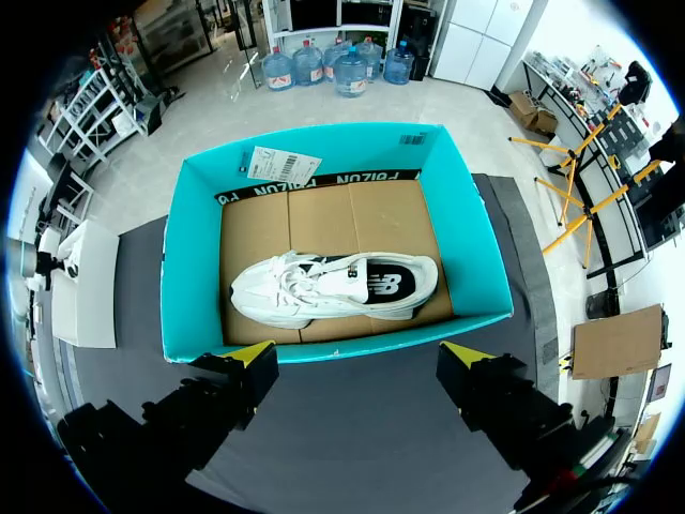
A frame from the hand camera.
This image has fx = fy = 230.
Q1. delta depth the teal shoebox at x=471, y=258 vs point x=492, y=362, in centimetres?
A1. 21.1 cm

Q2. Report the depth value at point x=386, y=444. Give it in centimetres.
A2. 28.8 cm

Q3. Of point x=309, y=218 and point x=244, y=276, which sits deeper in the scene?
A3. point x=309, y=218

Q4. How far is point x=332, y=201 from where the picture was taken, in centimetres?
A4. 39.3 cm

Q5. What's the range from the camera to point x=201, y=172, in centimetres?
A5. 27.6 cm

